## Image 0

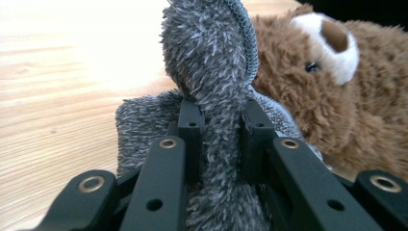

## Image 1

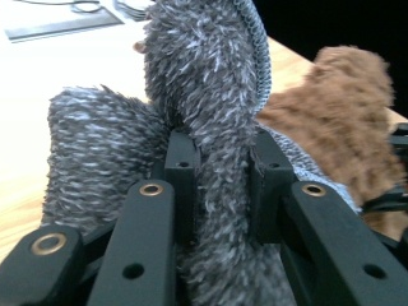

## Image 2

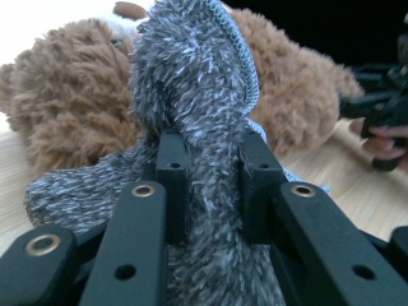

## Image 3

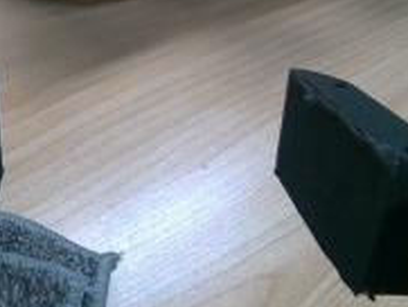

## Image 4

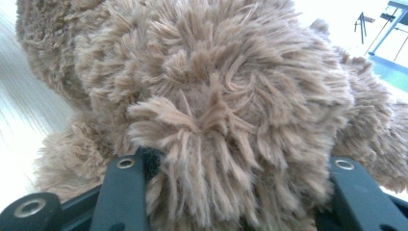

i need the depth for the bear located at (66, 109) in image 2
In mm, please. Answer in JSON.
{"answer_mm": 168}
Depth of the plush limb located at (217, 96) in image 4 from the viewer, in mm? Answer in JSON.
{"answer_mm": 74}
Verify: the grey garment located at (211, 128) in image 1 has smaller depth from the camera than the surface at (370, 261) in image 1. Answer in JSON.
{"answer": false}
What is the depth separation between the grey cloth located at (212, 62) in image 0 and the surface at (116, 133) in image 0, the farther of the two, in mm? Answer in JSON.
{"answer_mm": 98}
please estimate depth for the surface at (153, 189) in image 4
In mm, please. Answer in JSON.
{"answer_mm": 72}
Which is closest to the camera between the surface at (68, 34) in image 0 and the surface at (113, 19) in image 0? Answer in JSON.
{"answer": "surface at (68, 34) in image 0"}
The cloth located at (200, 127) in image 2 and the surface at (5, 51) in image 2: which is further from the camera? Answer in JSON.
{"answer": "surface at (5, 51) in image 2"}
